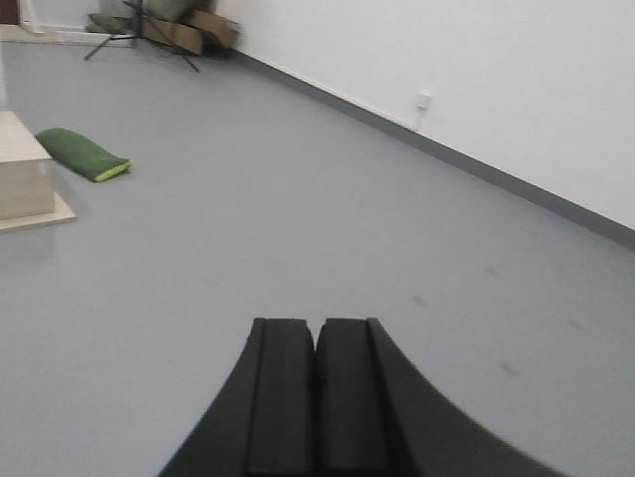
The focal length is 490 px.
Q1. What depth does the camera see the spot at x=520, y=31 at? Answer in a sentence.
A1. From the lens, the spot at x=520, y=31 is about 2.73 meters away.

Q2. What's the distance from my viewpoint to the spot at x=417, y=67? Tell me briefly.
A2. The scene depth at the spot at x=417, y=67 is 3.24 meters.

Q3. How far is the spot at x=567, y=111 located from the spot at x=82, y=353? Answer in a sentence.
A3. The distance of the spot at x=567, y=111 from the spot at x=82, y=353 is about 2.57 meters.

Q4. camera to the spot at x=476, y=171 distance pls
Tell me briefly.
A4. The spot at x=476, y=171 sits 3.10 meters from the camera.

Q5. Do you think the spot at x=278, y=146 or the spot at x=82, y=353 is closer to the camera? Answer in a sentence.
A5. The spot at x=278, y=146 and the spot at x=82, y=353 differ in depth, and the closer of them is the spot at x=82, y=353.

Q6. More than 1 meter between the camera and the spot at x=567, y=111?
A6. Yes.

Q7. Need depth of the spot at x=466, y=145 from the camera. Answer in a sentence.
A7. The distance between the lens and the spot at x=466, y=145 is 3.12 meters.

